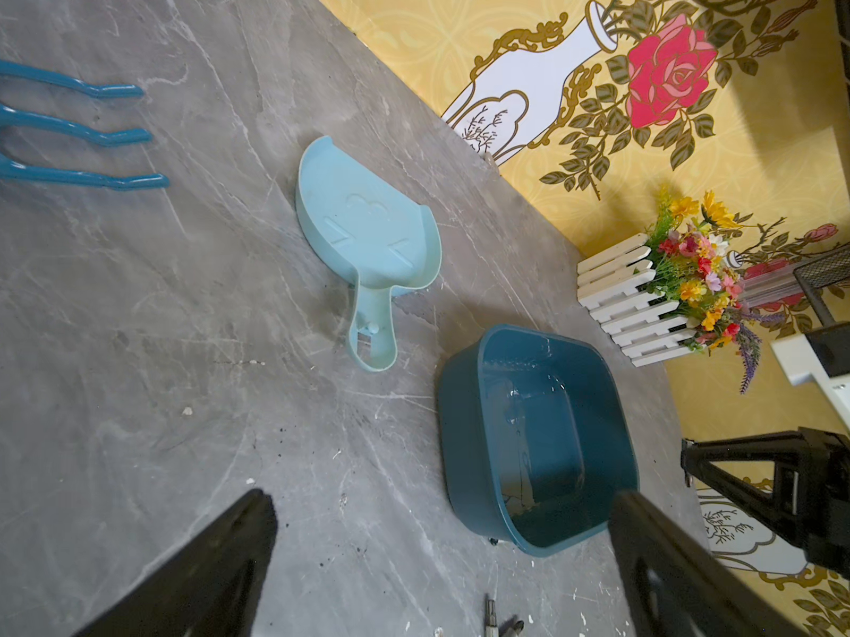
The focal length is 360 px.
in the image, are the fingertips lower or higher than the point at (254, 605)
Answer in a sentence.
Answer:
In the image, the fingertips appear higher than the point at (254, 605).
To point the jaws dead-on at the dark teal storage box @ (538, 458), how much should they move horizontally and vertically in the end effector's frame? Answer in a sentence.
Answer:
In the gripper's own frame, pointing the fingers straight at the dark teal storage box @ (538, 458) calls for a shift of 111mm to the right and 223mm down.
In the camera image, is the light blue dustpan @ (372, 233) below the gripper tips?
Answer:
Nope.
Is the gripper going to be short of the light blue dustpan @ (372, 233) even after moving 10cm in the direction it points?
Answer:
yep
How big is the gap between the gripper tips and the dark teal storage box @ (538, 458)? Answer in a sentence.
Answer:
The dark teal storage box @ (538, 458) lies roughly 328mm from the fingertips.
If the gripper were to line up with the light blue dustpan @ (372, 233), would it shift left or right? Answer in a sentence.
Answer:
With respect to the fingers, the light blue dustpan @ (372, 233) is located on the left.
